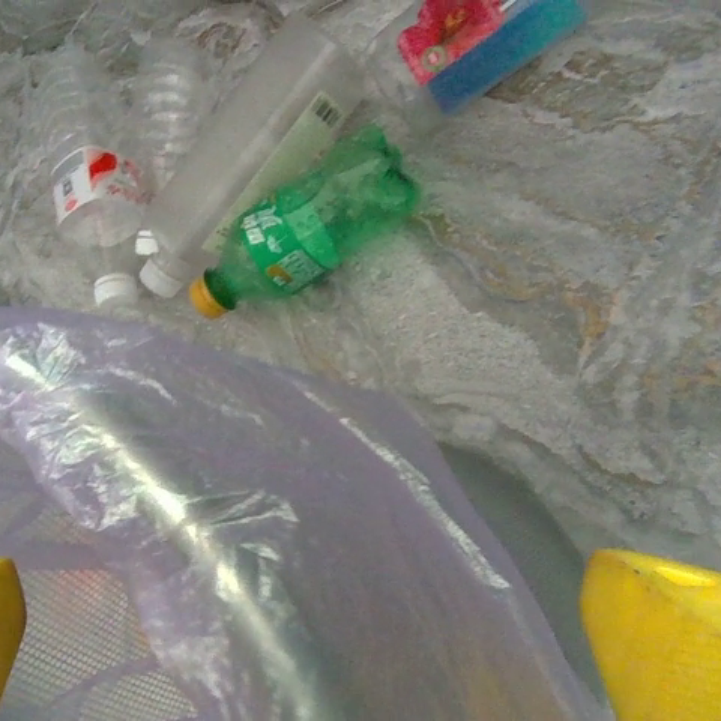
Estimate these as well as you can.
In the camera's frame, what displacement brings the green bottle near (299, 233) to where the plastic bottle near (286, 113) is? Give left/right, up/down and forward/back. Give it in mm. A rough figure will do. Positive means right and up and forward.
-8, +79, +20
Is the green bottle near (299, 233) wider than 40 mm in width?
yes
